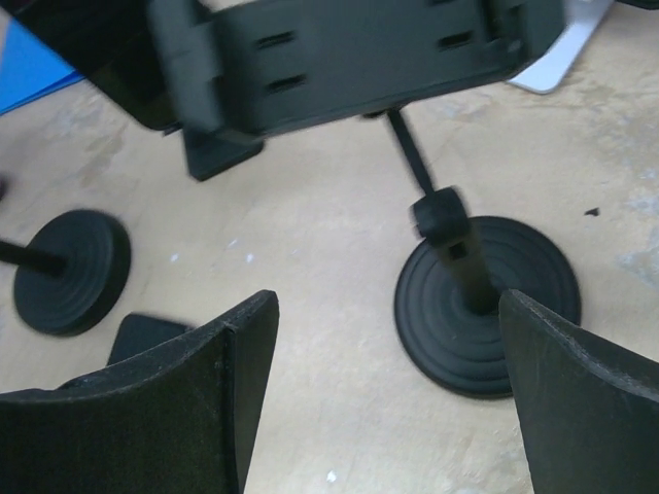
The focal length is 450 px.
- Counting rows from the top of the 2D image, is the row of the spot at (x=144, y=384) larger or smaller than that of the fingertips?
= larger
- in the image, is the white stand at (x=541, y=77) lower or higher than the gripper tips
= higher
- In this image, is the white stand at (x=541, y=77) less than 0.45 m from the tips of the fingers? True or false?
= true
